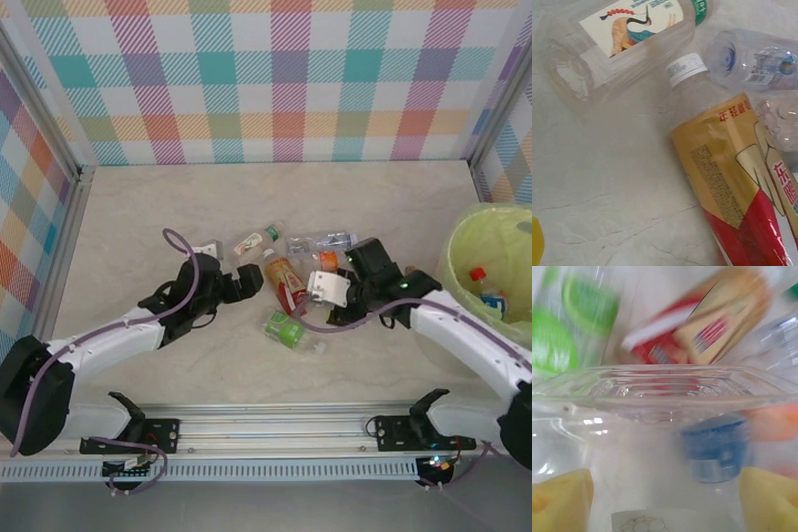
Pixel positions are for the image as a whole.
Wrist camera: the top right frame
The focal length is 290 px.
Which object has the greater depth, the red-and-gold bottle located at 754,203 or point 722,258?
Point 722,258 is farther.

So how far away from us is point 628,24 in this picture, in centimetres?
Around 17.3cm.

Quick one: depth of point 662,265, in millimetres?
Maybe 205mm.

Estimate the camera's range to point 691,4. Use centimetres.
That's 22.0cm.

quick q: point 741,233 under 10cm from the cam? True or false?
false

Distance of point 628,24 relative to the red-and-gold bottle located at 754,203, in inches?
Roughly 5.4in in a straight line.

